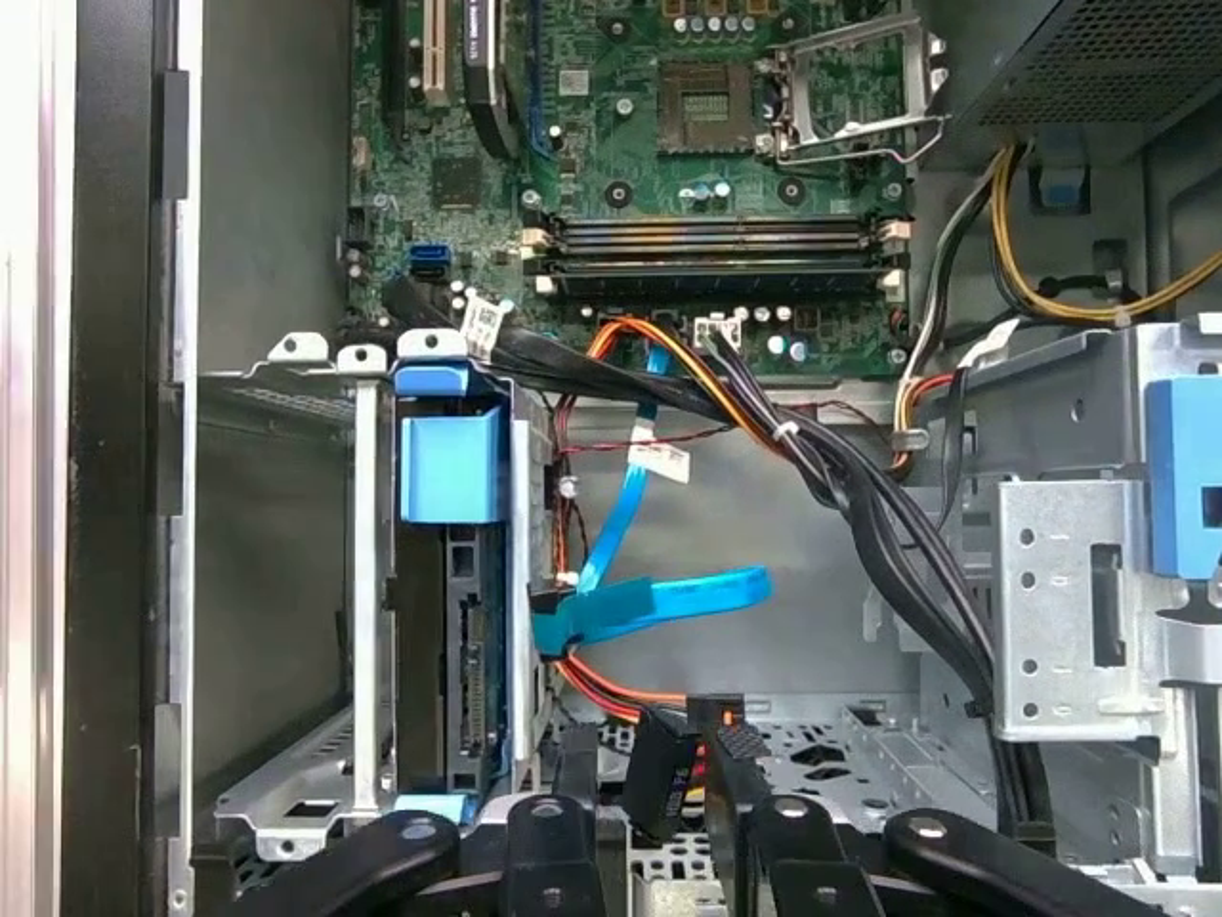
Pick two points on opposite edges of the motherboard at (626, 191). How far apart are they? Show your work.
Actual span ≈ 24.2 cm
Endpoints: (352, 191), (907, 191)
Span in the image = 907 - 352 = 555 px
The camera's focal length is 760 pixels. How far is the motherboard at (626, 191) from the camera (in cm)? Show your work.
Depth = focal length × actual span / span in the image = 760 × 24.2 / 555 = 33.1 cm
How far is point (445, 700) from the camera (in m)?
0.190
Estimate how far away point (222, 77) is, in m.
0.210
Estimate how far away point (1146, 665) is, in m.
0.174
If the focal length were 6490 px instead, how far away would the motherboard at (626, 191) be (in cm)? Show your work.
Depth = focal length × actual span / span in the image = 6490 × 24.2 / 555 = 283.0 cm
